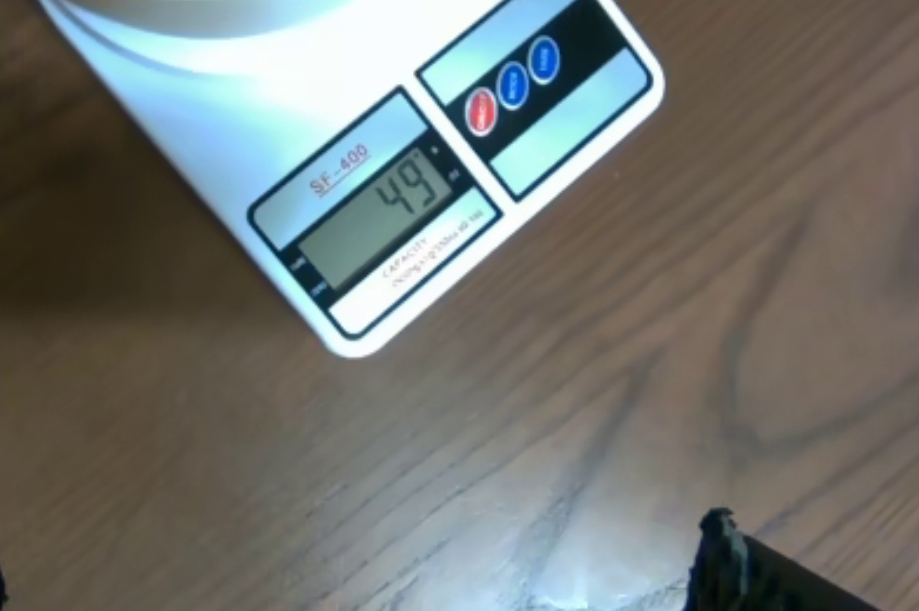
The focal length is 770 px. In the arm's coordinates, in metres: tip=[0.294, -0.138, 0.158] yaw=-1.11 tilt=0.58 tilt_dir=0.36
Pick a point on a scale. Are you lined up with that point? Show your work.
Scale: pixel (377, 130)
Spot straight below the gripper: (315, 462)
Gap right in the image ≈ 0.018 m
Gap up in the image ≈ 0.109 m
Image right, in the arm's axes = (cos(yaw), sin(yaw)) = (cos(-1.11), sin(-1.11)) = (0.445, -0.896)
Image up, in the arm's axes = (-sin(yaw), cos(yaw)) = (0.896, 0.445)
Move = gap right × image right + gap up × image up = 0.018 × (0.445, -0.896) + 0.109 × (0.896, 0.445) = (0.106, 0.032) m
New position = tip + move = (0.294, -0.138) + (0.106, 0.032) = (0.400, -0.106) m
Distance to move = √(0.106² + 0.032²) = 0.111 m
Lined up (within 0.02 m)? 0.111 ≥ 0.02, so no
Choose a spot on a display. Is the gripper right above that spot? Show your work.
Display: pixel (386, 210)
Spot straight below the gripper: (315, 462)
Gap right in the image ≈ 0.022 m
Gap up in the image ≈ 0.083 m
Image right, in the arm's axes = (cos(yaw), sin(yaw)) = (cos(-1.11), sin(-1.11)) = (0.445, -0.896)
Image up, in the arm's axes = (-sin(yaw), cos(yaw)) = (0.896, 0.445)
Move = gap right × image right + gap up × image up = 0.022 × (0.445, -0.896) + 0.083 × (0.896, 0.445) = (0.084, 0.017) m
New position = tip + move = (0.294, -0.138) + (0.084, 0.017) = (0.378, -0.121) m
Distance to move = √(0.084² + 0.017²) = 0.086 m
Lined up (within 0.02 m)? 0.086 ≥ 0.02, so no
